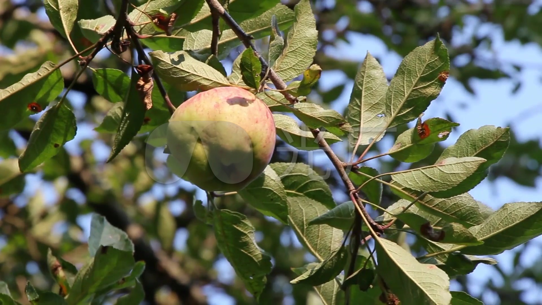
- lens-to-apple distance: 52.5 centimetres
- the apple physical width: 6.9 centimetres
